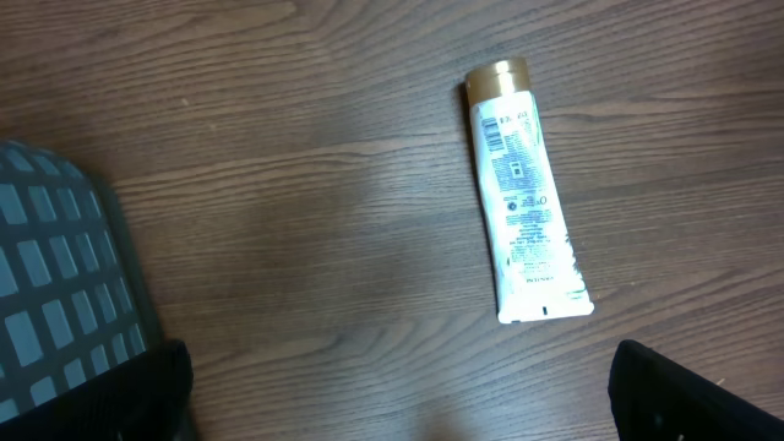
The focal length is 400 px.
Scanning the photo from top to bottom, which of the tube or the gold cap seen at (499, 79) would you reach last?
the tube

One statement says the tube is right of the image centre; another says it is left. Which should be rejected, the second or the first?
the second

